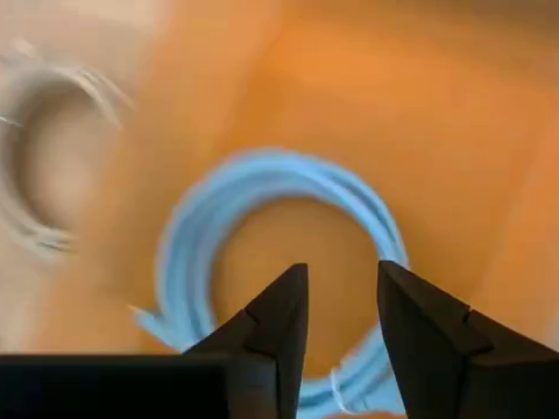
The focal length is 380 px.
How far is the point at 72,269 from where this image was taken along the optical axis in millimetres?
264

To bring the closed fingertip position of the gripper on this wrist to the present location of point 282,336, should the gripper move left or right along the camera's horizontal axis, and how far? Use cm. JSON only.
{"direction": "left", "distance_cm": 1.7}

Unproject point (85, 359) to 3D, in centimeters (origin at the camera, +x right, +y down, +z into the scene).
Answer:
(-1.8, 1.4, 3.7)

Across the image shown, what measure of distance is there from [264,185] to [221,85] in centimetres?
8.2

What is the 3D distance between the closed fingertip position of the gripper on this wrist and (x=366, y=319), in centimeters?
10.3

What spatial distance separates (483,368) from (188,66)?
25.2 cm

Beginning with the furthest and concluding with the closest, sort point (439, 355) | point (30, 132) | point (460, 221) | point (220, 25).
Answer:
point (30, 132) > point (220, 25) > point (460, 221) > point (439, 355)

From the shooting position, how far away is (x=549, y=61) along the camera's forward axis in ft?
0.595

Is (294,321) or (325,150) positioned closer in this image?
(294,321)

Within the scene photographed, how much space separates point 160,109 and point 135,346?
0.154m

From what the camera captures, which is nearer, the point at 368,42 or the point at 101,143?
the point at 368,42

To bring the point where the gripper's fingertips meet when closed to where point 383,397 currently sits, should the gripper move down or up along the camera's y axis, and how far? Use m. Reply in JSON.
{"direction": "down", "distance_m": 0.068}

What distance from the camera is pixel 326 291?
0.207 metres

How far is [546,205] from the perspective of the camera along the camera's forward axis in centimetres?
17.6

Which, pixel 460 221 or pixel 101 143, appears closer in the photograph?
pixel 460 221

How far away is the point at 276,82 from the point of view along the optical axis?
0.758 feet

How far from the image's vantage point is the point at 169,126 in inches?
10.01

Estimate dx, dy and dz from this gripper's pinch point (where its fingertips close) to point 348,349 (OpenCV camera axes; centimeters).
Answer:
(2.0, 5.6, 9.1)

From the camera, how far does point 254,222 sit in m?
0.224

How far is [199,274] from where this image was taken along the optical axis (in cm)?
21.6

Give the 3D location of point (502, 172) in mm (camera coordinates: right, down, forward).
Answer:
(114, -19, 184)

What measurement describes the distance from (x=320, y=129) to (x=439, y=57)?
0.075 m

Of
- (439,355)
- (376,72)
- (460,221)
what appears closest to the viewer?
(439,355)

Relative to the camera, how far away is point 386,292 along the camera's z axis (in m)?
0.093

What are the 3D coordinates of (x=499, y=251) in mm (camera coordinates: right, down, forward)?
(110, 21, 181)

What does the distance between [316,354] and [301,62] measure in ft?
0.557

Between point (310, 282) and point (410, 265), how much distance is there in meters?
0.055
